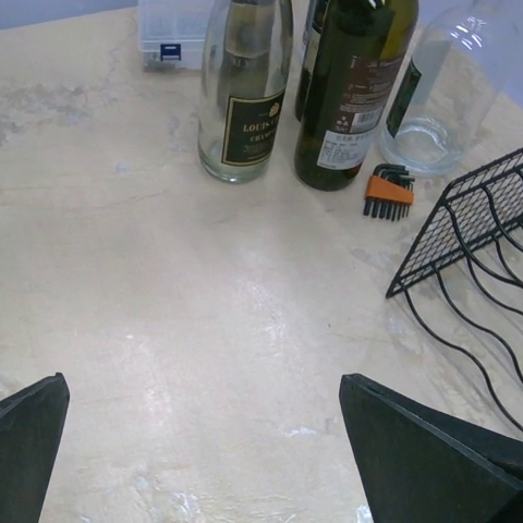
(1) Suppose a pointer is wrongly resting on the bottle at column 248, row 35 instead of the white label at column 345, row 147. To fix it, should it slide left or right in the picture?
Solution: Right.
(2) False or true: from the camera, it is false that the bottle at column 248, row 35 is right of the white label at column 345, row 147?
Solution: True.
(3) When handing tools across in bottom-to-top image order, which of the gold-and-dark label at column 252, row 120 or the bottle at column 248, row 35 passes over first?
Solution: The gold-and-dark label.
